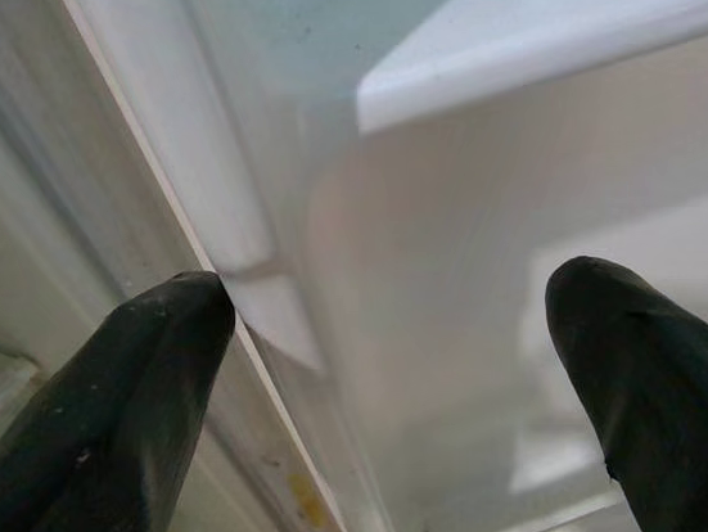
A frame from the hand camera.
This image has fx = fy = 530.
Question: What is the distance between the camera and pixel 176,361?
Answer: 7.1 centimetres

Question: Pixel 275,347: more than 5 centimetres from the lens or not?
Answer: yes

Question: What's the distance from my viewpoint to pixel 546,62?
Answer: 8.0 centimetres

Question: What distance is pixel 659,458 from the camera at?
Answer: 6.7 centimetres

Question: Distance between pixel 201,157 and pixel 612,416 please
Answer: 7.3 centimetres

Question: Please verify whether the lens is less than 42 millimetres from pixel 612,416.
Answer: no

